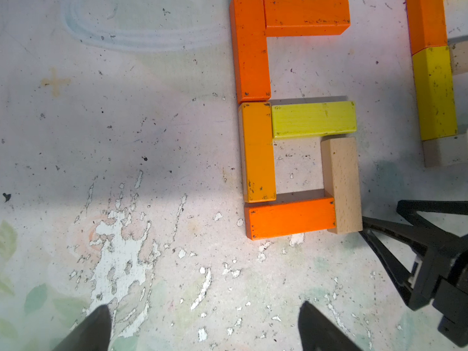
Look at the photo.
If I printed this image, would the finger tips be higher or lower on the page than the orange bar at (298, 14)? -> In the image, the finger tips appear lower than the orange bar at (298, 14).
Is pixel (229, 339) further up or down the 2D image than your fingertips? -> Pixel (229, 339) is further down in the 2D image.
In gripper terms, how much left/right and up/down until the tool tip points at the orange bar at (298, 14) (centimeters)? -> Move the gripper 8.8 cm to the right and 13.3 cm up.
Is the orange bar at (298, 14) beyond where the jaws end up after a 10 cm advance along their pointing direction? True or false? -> true
